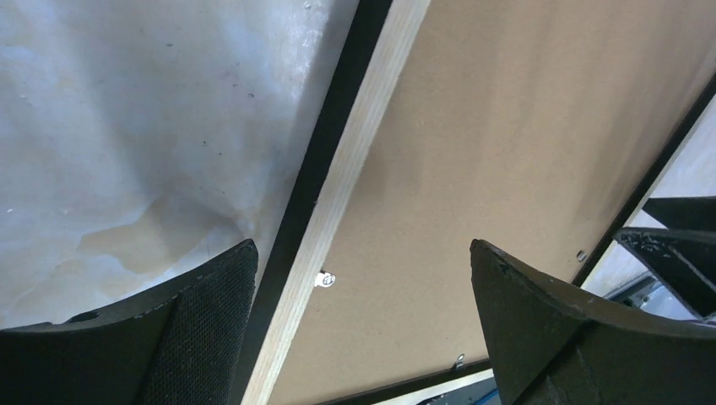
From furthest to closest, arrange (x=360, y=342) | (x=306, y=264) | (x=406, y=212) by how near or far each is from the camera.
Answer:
(x=360, y=342)
(x=406, y=212)
(x=306, y=264)

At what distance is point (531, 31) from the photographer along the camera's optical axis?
0.179 m

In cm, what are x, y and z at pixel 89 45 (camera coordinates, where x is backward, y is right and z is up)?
(-9.9, -7.6, 4.3)

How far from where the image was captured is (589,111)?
0.804ft

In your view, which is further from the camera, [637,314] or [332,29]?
[332,29]

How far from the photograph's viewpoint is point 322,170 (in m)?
0.148

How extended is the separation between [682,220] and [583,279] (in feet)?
0.350

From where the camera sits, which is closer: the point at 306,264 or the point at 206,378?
the point at 206,378

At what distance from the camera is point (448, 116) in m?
0.178

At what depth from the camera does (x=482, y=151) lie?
0.205 metres

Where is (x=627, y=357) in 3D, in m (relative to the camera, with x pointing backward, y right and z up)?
(-0.060, 0.044, -0.026)

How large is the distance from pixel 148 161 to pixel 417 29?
109 millimetres

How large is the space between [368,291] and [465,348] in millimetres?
164

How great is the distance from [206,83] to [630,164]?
0.353 m

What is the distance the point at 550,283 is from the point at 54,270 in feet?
0.516

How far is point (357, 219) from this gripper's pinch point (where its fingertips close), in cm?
3.1

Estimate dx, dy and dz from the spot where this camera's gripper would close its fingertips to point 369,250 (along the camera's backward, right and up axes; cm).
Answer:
(-4.3, 0.3, -0.6)

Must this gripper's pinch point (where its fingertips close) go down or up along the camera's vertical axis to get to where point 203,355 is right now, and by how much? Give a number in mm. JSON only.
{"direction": "down", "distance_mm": 22}

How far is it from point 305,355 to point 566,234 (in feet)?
0.813

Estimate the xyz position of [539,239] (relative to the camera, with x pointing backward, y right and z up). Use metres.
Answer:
(-0.298, 0.144, -0.030)

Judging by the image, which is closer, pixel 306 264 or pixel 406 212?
pixel 306 264

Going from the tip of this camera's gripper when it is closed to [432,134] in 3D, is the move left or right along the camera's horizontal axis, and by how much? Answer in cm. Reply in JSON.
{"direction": "right", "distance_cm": 3.3}

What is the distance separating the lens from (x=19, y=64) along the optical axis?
0.309ft

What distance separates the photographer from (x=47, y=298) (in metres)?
0.125

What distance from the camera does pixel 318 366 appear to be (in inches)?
8.57

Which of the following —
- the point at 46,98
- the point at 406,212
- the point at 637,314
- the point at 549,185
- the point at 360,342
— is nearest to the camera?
the point at 637,314

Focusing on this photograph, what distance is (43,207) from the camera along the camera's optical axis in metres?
0.112
